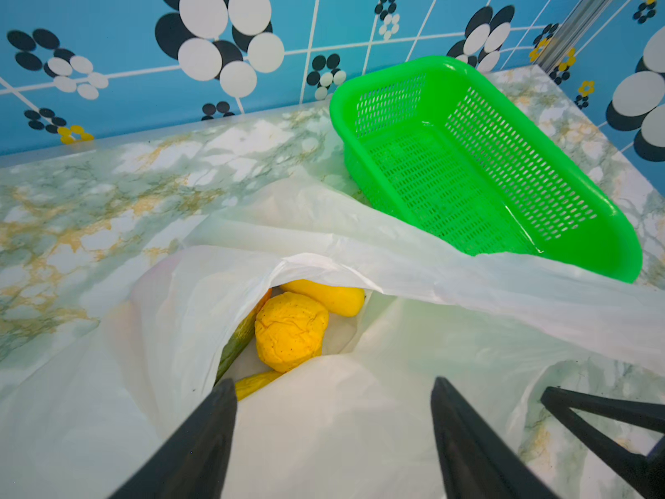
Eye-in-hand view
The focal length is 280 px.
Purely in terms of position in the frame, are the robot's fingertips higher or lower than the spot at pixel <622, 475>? The robot's fingertips are higher in the frame.
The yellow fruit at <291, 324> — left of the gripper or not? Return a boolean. true
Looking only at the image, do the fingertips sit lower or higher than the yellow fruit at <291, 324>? In the image, the fingertips appear lower than the yellow fruit at <291, 324>.
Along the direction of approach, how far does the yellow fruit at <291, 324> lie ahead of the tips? The approach-axis offset between the TCP and the yellow fruit at <291, 324> is 13.5 centimeters.
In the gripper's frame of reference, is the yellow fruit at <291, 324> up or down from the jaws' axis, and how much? The up/down move of the end effector in its own frame that lines it up with the yellow fruit at <291, 324> is 10.1 centimeters down.
